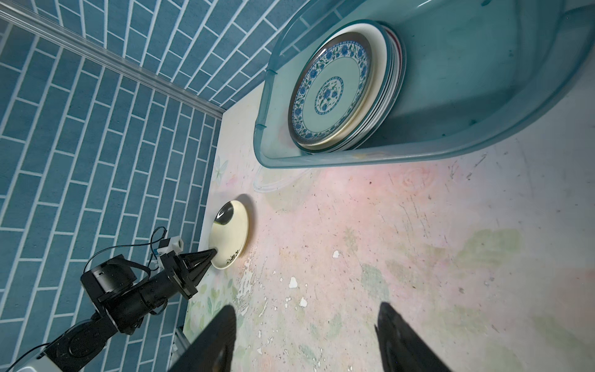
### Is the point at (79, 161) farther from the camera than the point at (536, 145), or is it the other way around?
The point at (79, 161)

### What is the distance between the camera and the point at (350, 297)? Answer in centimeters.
27.4 cm

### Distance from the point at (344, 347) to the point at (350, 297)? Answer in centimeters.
5.8 cm

